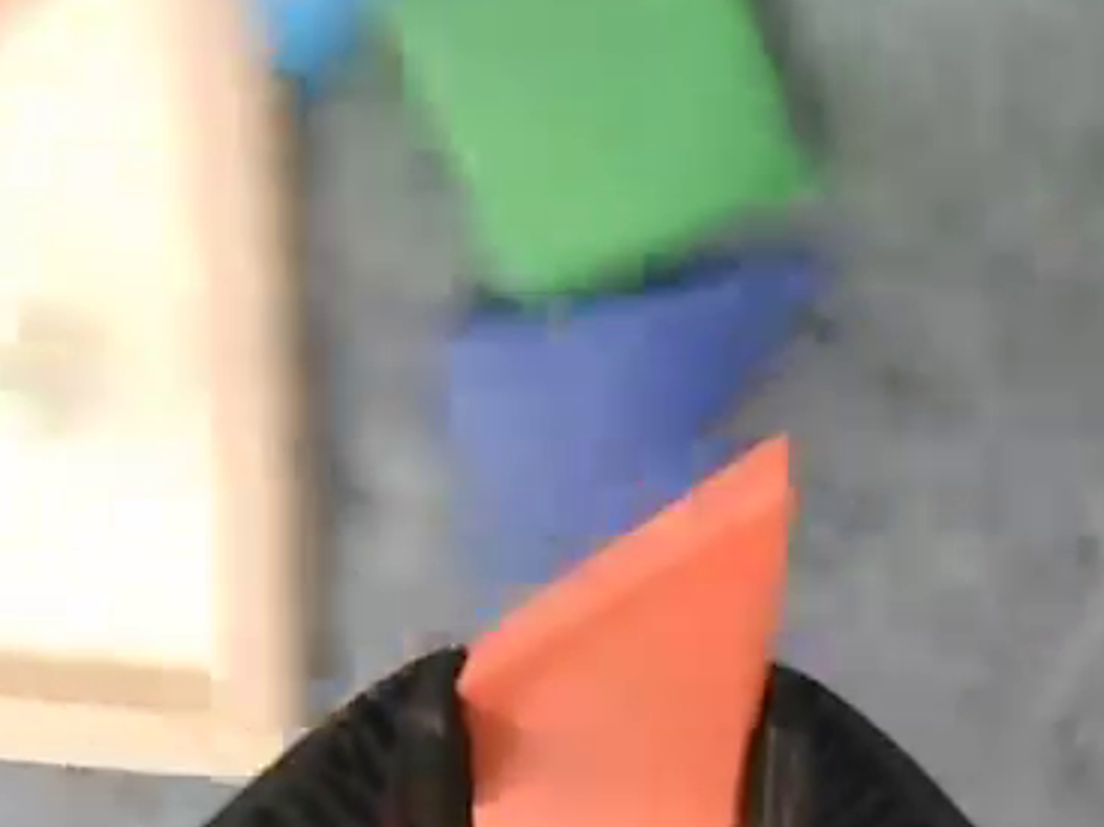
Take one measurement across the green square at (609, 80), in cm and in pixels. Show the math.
Physical span ≈ 3.5 cm
Endpoints: (445, 142), (755, 26)
Apparent span = √((755 - 445)² + (142 - 26)²) = 331 px
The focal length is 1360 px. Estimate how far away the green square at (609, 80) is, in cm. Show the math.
Depth = focal length × physical span / apparent span = 1360 × 3.5 / 331 = 14.4 cm
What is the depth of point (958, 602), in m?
0.172
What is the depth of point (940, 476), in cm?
16.6
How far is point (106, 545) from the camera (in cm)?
17.1
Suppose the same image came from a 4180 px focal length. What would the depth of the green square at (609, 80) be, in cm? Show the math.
Depth = focal length × physical span / apparent span = 4180 × 3.5 / 331 = 44.2 cm
